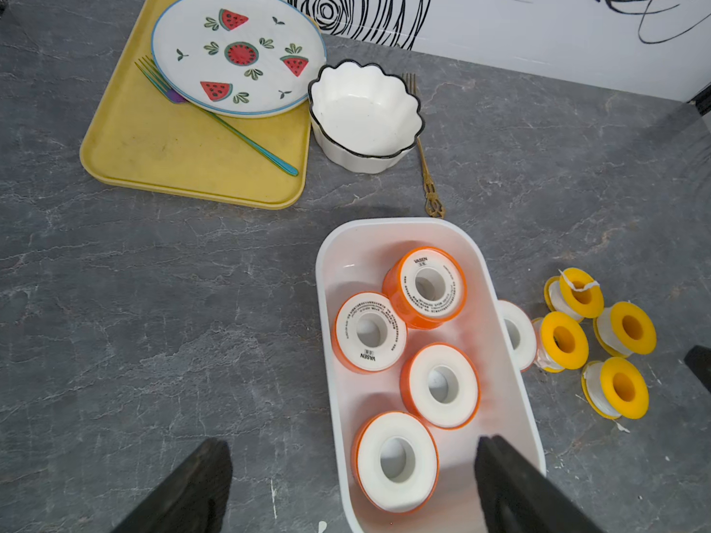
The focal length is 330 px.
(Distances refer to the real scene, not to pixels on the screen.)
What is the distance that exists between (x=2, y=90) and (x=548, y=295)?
0.644m

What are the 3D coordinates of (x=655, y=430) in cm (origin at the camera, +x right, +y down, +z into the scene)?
(33.2, 17.0, 36.4)

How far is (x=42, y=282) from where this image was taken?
28.2cm

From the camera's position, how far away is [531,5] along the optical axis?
0.497 metres

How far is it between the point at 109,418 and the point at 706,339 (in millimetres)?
679

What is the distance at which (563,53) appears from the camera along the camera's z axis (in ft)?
1.844

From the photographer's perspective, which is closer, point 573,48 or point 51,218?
point 51,218

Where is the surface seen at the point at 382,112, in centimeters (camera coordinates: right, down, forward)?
(3.6, -19.2, 43.3)

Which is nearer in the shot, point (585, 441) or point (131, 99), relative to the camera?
point (585, 441)

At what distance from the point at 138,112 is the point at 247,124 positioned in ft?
0.384

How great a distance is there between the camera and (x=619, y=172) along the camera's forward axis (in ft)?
1.692

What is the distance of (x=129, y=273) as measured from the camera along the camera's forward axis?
0.301 m

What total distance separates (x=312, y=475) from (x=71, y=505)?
17.5 centimetres

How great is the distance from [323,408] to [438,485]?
0.393 ft

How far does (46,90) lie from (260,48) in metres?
0.240

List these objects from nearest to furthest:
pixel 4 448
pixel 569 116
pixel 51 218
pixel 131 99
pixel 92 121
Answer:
pixel 4 448 < pixel 51 218 < pixel 92 121 < pixel 131 99 < pixel 569 116

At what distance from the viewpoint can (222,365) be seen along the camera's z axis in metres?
0.290

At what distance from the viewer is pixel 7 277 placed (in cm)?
27.8

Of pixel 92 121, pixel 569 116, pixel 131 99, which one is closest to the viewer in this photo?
pixel 92 121

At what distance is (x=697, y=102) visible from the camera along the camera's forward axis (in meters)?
0.665

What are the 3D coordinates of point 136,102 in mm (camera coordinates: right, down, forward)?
(-247, -173, 363)

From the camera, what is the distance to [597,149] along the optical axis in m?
0.525

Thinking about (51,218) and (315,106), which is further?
(315,106)
